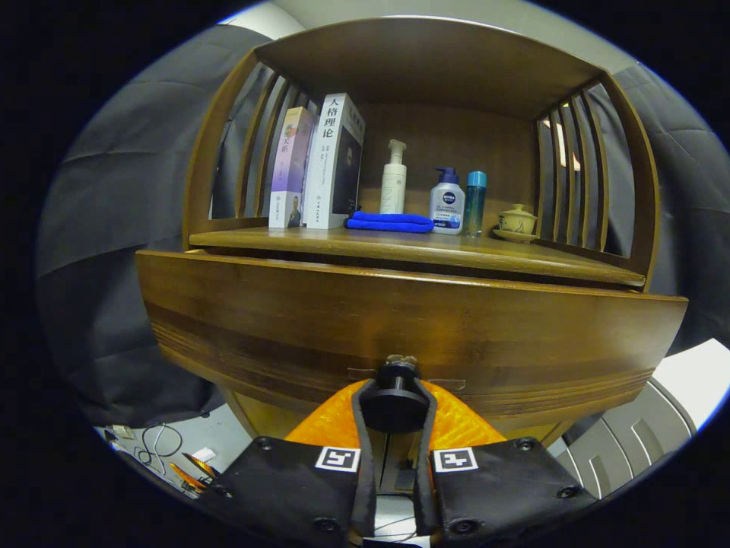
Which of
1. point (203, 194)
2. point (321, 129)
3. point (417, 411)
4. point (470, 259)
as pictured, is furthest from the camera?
point (321, 129)

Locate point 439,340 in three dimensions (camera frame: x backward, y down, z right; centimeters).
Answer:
(-13.9, 4.6, 4.4)

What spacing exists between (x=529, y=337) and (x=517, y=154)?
1.749ft

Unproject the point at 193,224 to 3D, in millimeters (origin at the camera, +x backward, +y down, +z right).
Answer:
(-254, -73, -220)

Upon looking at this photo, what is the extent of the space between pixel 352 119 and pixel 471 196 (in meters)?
0.269

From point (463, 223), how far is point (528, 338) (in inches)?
13.48

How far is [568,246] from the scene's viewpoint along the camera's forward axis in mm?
314

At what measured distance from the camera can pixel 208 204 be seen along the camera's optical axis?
27.2cm

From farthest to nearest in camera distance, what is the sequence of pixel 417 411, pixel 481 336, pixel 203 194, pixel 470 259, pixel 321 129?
pixel 321 129, pixel 203 194, pixel 470 259, pixel 481 336, pixel 417 411

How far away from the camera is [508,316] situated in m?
0.126

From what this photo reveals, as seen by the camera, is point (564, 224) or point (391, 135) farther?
point (391, 135)

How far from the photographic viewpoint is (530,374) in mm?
132

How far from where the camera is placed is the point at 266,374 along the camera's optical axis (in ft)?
0.585

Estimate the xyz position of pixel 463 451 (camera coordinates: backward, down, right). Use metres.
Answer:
(-0.059, 0.071, 0.031)

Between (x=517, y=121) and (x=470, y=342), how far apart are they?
628 millimetres

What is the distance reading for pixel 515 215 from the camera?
0.380 metres

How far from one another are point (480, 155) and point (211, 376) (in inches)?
25.36

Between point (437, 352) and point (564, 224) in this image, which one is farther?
point (564, 224)

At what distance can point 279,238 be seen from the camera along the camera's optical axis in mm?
227

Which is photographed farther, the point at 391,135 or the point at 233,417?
the point at 233,417

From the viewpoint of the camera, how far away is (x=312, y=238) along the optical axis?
0.228 metres

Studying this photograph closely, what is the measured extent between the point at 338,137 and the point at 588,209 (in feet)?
1.337

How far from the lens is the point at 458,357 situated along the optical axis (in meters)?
0.140
